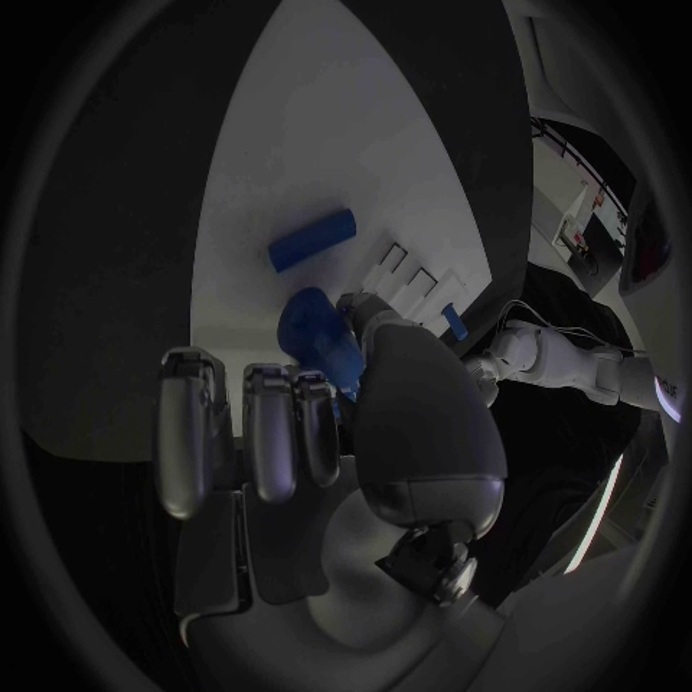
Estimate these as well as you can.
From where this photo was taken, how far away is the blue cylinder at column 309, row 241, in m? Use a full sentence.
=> The blue cylinder at column 309, row 241 sits 0.102 m from the camera.
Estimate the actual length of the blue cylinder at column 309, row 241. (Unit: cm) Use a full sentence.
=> Judging from the image, the blue cylinder at column 309, row 241 is about 5.2 cm long.
